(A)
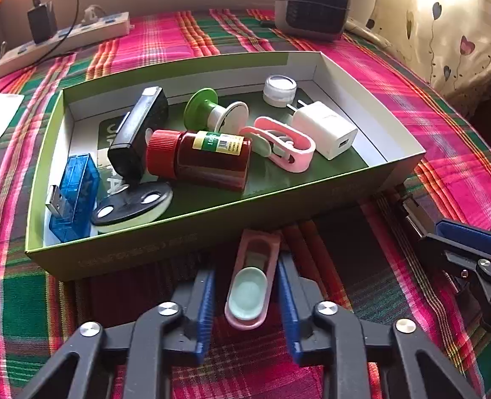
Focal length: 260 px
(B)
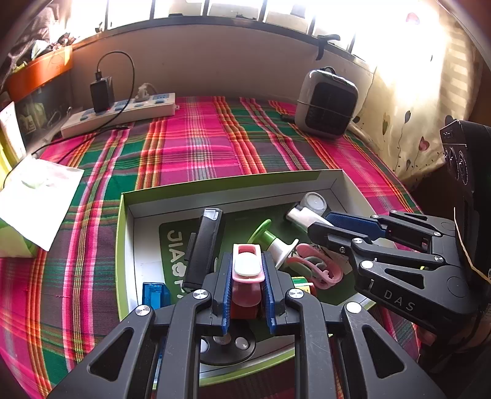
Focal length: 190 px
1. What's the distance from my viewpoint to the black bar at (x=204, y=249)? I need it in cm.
12.8 centimetres
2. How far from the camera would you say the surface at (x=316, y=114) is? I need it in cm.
30.8 centimetres
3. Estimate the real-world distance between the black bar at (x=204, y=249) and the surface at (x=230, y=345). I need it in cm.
6.8 centimetres
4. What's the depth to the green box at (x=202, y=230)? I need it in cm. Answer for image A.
11.5 centimetres
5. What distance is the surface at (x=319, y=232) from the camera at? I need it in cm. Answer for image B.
14.6 centimetres
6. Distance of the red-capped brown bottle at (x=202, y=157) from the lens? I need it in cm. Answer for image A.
13.4 centimetres
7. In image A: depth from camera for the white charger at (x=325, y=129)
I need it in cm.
17.0 centimetres
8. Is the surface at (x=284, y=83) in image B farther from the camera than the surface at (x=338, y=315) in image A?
yes
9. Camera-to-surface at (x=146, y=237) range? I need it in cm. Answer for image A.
10.4 centimetres
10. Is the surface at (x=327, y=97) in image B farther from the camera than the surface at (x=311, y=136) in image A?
yes
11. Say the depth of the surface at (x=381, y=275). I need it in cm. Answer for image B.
7.5 centimetres
